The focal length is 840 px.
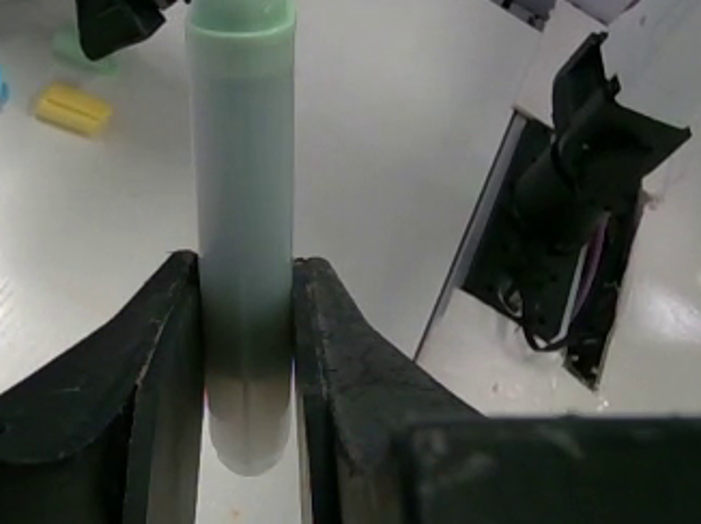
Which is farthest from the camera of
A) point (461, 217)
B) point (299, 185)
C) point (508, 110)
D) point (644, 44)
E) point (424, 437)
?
point (508, 110)

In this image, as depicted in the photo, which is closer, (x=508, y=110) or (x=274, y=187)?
(x=274, y=187)

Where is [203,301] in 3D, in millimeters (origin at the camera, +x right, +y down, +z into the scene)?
(-21, 5, 117)

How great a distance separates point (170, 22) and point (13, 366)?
28.5cm

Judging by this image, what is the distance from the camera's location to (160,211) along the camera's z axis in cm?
49.8

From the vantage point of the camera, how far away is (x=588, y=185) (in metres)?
0.546

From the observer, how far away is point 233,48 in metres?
0.103

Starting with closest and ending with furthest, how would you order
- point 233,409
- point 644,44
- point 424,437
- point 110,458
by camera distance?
point 424,437 → point 110,458 → point 233,409 → point 644,44

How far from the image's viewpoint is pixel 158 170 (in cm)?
51.2

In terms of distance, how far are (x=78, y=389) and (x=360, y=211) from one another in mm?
484

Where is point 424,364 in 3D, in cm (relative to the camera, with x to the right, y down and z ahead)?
(4.4, 6.1, 52.5)

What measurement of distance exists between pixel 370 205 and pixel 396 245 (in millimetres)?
34

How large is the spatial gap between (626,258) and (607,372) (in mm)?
109

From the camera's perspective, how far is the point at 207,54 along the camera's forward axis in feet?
0.340

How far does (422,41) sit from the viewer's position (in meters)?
0.695

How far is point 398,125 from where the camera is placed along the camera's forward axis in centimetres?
62.7

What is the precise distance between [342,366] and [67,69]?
0.485 m

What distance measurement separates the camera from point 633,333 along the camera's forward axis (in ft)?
2.019

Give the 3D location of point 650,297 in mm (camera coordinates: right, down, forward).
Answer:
(221, 25, 644)

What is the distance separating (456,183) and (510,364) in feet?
0.463

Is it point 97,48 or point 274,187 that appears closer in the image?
point 274,187

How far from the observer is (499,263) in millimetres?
590
